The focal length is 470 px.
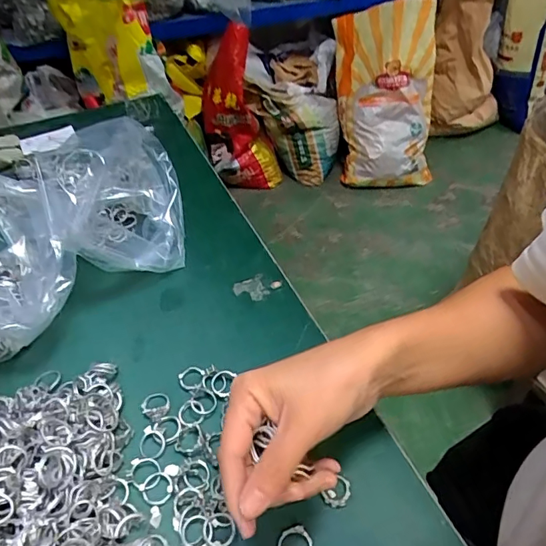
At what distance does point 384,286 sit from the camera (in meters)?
1.442

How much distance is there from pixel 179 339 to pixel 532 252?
29.0 centimetres

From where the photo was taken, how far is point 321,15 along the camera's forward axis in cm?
179.0

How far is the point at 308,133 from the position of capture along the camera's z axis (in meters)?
1.818

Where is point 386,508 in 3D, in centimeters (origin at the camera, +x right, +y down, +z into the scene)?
(7.6, 15.8, 31.6)

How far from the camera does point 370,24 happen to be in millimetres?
1683

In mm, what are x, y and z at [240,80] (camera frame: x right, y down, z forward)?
(-110, -654, 1608)

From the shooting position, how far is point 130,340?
1.401 ft

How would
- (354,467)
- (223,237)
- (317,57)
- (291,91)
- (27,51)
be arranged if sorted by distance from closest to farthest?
(354,467)
(223,237)
(27,51)
(291,91)
(317,57)

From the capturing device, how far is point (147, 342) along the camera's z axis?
42.5 centimetres

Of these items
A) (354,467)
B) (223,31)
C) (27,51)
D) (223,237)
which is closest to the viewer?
(354,467)

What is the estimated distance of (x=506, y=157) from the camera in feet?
6.603

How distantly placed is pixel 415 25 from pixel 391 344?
1609mm

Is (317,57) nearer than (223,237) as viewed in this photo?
No

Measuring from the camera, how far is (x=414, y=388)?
317 millimetres

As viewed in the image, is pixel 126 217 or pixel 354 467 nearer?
pixel 354 467

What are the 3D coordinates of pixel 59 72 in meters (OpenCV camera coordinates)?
(-0.685, -0.642, 1.516)

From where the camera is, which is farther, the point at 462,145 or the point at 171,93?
the point at 462,145

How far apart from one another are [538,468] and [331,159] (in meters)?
1.668

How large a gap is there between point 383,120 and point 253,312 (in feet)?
4.864

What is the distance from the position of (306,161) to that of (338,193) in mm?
180

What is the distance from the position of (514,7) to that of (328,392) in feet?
7.182

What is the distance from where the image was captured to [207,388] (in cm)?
37.3
